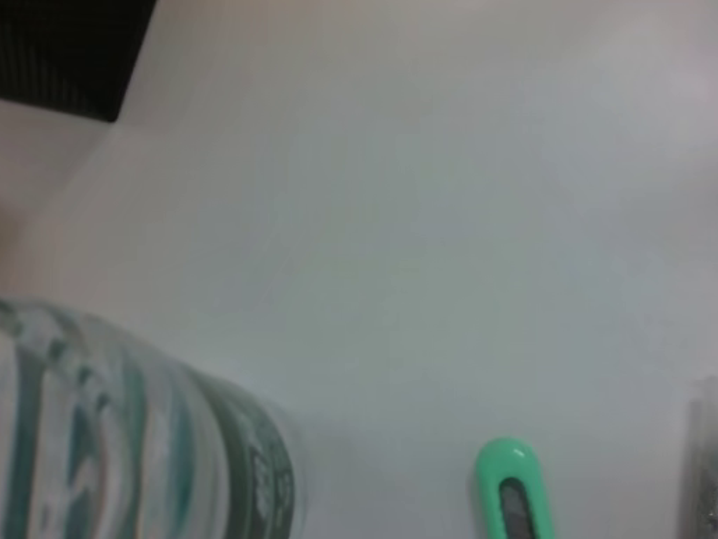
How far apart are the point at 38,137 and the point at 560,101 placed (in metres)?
0.16

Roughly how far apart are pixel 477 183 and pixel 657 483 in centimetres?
9.1

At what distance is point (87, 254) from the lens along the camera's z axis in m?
0.25

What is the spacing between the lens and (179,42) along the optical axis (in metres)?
0.27

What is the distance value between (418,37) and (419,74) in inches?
0.48

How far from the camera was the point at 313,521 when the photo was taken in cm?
22.3

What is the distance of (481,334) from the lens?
0.753 ft

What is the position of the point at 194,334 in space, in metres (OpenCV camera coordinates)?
(-0.047, 0.019, 0.241)

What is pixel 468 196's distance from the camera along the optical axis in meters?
0.24

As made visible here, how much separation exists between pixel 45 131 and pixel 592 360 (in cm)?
17.8

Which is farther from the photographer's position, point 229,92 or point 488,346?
point 229,92

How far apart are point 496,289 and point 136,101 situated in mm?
125

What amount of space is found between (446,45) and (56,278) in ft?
0.44

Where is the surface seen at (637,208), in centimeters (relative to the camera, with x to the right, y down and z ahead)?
(7.4, -1.6, 23.3)

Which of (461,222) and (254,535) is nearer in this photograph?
(254,535)

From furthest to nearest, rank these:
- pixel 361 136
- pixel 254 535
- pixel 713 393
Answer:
1. pixel 361 136
2. pixel 713 393
3. pixel 254 535

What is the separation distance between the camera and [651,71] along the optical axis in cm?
24.2

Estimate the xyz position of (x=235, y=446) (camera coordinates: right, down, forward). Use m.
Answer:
(-0.023, 0.033, 0.158)

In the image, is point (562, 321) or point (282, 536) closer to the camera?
point (282, 536)

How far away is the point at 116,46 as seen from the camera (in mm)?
252

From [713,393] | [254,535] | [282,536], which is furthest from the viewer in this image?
[713,393]

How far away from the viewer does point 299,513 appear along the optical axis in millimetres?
219

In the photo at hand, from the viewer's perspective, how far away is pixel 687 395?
0.22 m
